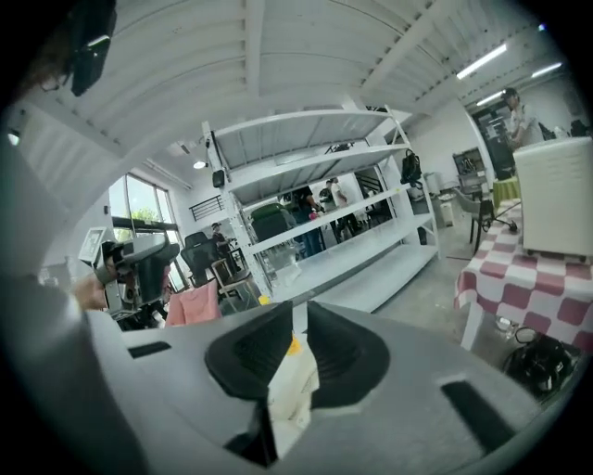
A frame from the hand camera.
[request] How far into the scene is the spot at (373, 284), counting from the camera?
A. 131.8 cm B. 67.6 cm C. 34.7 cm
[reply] A
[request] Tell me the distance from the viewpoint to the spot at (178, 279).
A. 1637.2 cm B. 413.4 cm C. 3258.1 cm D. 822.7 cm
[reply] B
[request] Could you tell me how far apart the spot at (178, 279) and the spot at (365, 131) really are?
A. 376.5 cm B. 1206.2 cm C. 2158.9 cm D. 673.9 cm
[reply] D
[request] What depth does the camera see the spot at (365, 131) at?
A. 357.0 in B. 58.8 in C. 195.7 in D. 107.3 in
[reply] B
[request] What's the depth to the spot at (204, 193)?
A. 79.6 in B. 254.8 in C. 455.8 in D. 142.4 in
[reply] B
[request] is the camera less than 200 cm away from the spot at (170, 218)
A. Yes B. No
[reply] B
